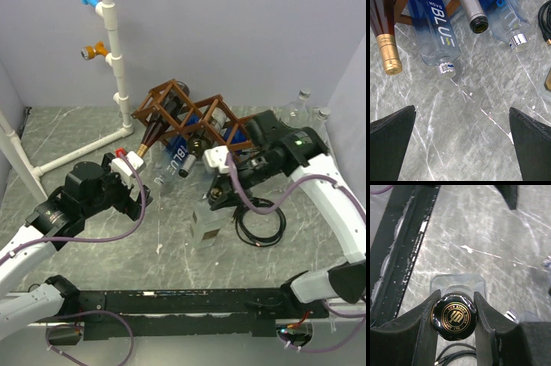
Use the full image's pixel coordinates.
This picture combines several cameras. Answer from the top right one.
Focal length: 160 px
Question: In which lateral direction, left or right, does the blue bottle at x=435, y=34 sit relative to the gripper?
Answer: Left

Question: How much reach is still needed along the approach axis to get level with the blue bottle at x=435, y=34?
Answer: 19.4 centimeters

